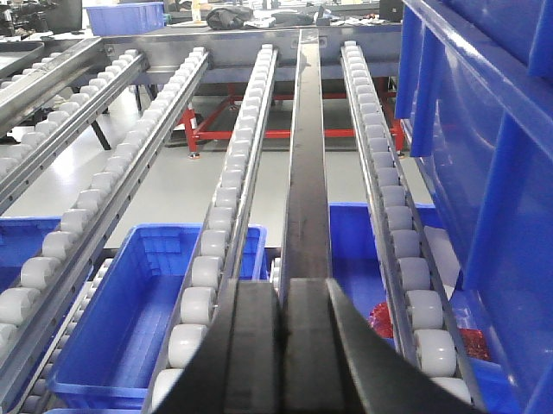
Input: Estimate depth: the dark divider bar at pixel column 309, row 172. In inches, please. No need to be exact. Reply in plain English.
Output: From the lens, the dark divider bar at pixel column 309, row 172 is about 18 in away.
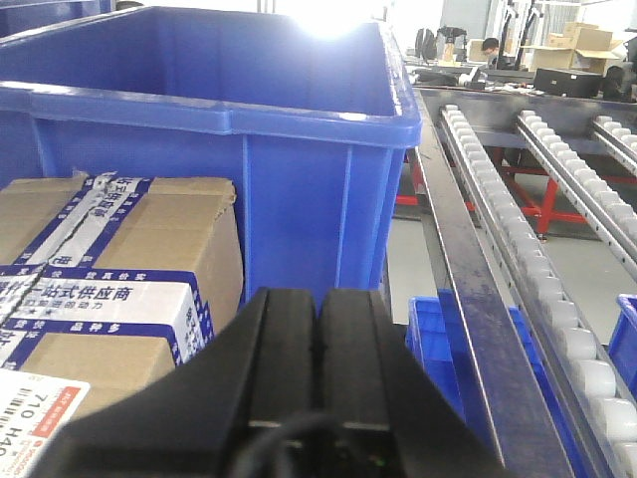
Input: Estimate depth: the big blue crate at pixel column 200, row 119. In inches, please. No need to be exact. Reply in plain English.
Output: From the lens, the big blue crate at pixel column 200, row 119 is about 12 in away.
